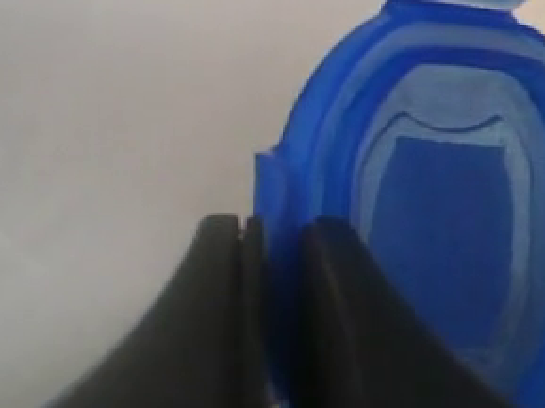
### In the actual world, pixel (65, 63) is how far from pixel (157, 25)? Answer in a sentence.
The direct distance between pixel (65, 63) and pixel (157, 25) works out to 4 centimetres.

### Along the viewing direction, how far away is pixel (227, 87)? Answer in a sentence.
The camera depth at pixel (227, 87) is 42 centimetres.

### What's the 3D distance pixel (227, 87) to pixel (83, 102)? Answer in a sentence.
The distance of pixel (227, 87) from pixel (83, 102) is about 7 centimetres.

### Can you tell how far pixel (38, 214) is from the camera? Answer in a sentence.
In camera coordinates, pixel (38, 214) has a depth of 39 centimetres.

